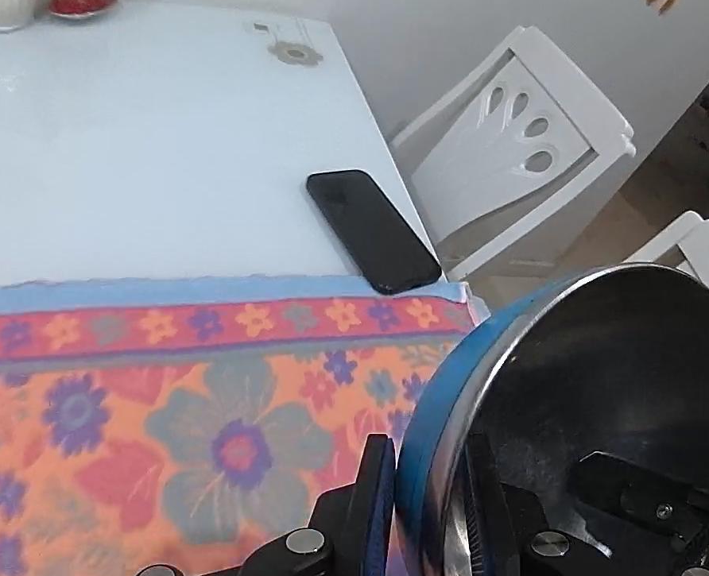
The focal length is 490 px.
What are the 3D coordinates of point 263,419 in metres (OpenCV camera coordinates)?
(-0.063, 0.088, 0.321)

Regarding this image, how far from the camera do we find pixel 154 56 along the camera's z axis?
58.1cm

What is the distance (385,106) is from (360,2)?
0.263 meters

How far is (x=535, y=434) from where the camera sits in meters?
0.142

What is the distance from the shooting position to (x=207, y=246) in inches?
16.00

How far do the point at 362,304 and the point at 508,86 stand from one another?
0.553 meters

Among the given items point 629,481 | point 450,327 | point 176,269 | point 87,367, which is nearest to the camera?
point 629,481

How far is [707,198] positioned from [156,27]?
449.9 centimetres

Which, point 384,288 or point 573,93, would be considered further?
point 573,93

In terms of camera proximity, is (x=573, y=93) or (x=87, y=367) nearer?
(x=87, y=367)

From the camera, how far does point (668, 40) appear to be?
95.9 cm

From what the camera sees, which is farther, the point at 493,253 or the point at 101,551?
the point at 493,253

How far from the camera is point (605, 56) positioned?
3.258 feet

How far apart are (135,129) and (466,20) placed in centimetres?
71.0

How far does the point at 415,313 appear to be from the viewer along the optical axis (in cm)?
42.6

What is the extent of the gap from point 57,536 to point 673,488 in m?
0.309

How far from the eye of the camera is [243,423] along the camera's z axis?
12.38 inches

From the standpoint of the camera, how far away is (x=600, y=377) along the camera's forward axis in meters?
0.138

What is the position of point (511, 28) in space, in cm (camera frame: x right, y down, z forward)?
(31.3, -56.4, 90.2)

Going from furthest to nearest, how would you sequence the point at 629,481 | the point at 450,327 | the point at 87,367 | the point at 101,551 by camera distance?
1. the point at 450,327
2. the point at 87,367
3. the point at 101,551
4. the point at 629,481

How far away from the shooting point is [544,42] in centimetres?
68.9

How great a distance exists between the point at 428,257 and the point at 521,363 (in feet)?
1.124

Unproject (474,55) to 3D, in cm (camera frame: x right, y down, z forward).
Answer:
(24.1, -50.8, 95.0)
